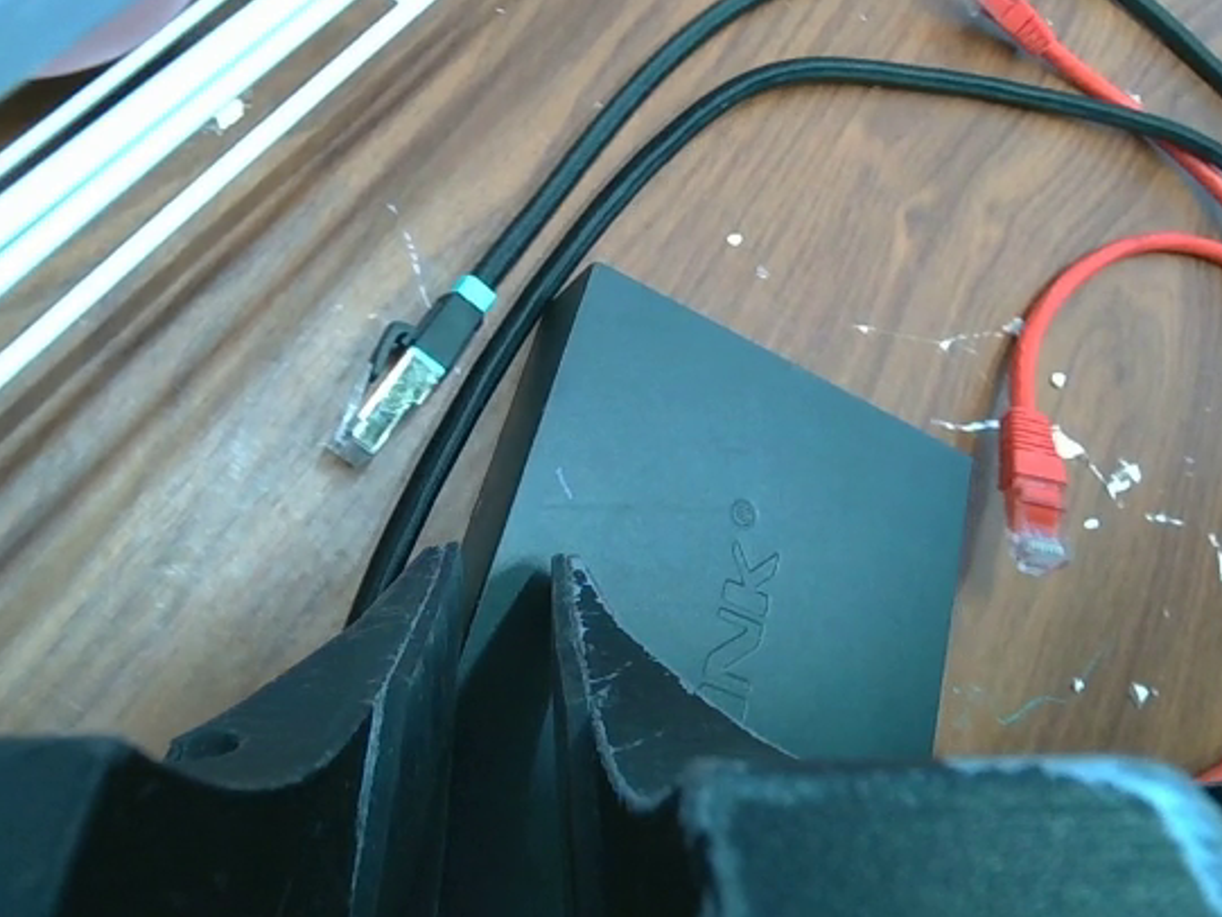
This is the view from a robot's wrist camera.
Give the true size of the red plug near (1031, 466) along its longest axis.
1.7 inches
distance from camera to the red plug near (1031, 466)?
8.9 inches
